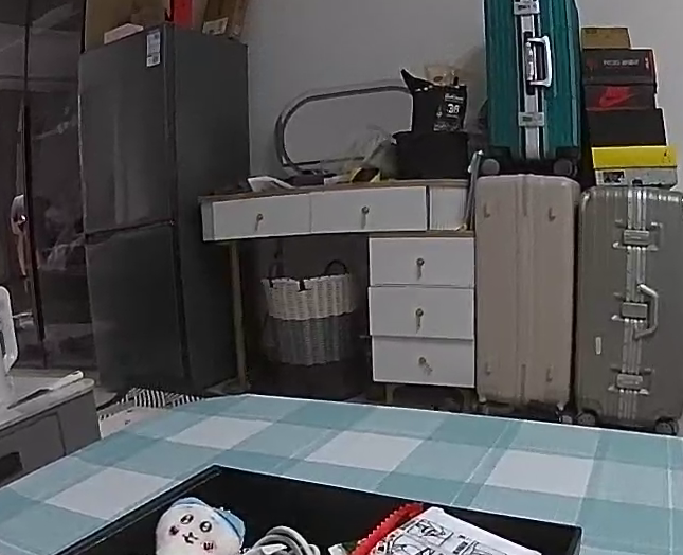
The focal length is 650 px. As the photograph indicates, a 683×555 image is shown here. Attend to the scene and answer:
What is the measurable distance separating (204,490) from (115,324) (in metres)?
2.412

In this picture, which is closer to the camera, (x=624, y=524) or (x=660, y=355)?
(x=624, y=524)

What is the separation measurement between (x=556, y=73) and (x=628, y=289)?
2.253 ft

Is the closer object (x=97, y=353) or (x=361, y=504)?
(x=361, y=504)

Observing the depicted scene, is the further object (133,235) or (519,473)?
(133,235)

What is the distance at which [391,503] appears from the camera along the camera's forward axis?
10.04 inches

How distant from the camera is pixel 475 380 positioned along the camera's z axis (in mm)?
1990

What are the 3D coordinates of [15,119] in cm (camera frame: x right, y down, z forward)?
(-152.4, -84.0, 277.0)

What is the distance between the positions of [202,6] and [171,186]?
3.183 feet

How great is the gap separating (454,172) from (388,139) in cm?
24.4

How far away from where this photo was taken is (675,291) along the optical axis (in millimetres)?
1671

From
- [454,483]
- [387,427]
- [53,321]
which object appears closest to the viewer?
[454,483]

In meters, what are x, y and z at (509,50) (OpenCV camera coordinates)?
(0.486, -0.719, 1.868)

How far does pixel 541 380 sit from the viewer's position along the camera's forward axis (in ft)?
6.206

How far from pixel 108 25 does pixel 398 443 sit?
2.642 meters

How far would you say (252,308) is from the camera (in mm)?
2524

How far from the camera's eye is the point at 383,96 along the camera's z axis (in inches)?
96.01

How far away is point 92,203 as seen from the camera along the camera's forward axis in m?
2.551

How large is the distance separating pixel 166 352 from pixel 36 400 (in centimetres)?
133.9

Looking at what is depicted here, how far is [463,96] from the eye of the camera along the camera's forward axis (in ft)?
6.545

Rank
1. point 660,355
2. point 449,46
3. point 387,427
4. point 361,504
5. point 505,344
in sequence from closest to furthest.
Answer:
point 361,504 < point 387,427 < point 660,355 < point 505,344 < point 449,46

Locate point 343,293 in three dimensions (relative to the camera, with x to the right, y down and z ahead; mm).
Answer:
(8, 56, 2232)

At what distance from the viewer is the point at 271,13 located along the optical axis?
2.630 metres
